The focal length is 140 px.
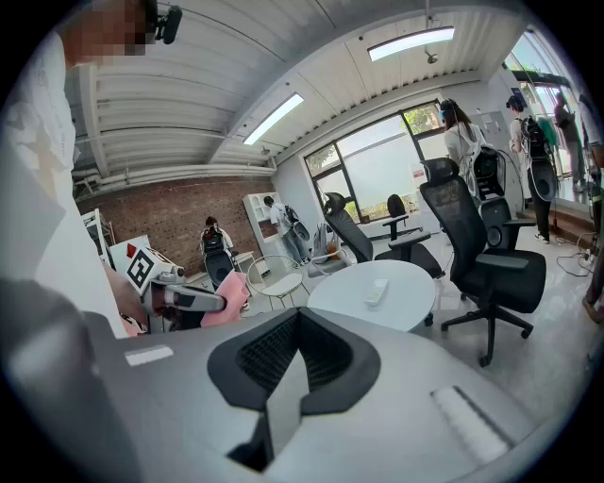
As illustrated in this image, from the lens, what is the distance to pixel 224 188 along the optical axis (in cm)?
301.1

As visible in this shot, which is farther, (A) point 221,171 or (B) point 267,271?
(B) point 267,271

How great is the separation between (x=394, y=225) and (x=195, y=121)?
3033 millimetres

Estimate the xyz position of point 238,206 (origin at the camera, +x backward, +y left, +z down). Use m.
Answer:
(-3.236, 1.516, -0.742)

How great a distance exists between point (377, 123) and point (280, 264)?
13.259 ft

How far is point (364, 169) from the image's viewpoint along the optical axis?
3069 millimetres

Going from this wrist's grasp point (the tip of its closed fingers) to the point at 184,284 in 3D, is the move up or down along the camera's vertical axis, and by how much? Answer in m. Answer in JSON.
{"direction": "down", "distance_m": 0.042}

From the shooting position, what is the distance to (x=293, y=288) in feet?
4.092

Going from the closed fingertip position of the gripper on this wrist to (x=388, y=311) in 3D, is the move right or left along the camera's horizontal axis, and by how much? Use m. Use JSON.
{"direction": "right", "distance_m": 0.275}

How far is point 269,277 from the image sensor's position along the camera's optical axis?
10.961ft

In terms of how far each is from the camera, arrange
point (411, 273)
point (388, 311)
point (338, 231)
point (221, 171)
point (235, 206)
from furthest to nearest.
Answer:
point (235, 206) → point (221, 171) → point (338, 231) → point (411, 273) → point (388, 311)

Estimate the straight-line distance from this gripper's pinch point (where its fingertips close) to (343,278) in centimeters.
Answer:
61.7

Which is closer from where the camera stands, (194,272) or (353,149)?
(194,272)

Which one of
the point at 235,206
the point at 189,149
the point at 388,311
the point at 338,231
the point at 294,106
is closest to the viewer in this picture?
the point at 388,311

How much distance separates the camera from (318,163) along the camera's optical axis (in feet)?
12.019

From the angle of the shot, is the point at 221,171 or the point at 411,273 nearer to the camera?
the point at 411,273

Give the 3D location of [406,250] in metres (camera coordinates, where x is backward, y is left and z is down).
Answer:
(-0.694, -0.602, 0.080)

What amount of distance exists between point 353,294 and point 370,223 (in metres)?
3.098

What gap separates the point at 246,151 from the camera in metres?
3.051

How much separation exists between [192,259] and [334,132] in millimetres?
4152

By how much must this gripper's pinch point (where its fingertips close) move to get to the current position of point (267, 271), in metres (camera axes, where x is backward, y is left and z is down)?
(-3.413, 0.842, 0.840)

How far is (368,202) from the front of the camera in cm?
324.7

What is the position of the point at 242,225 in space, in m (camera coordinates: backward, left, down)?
(-3.234, 1.402, -0.255)

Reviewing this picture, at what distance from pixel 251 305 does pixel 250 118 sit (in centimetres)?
318.6

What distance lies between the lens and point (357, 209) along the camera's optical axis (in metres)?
3.448

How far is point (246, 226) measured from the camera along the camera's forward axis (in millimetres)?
3319

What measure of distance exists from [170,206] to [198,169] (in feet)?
2.940
